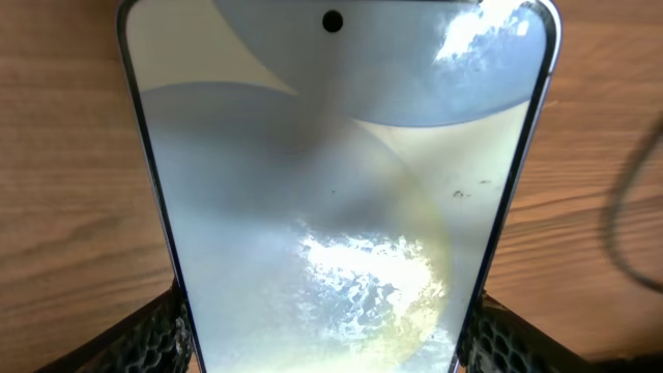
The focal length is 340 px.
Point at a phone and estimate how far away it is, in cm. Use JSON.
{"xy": [337, 114], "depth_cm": 6.5}
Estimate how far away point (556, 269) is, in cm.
21.8
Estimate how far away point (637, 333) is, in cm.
29.0
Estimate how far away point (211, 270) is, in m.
0.083
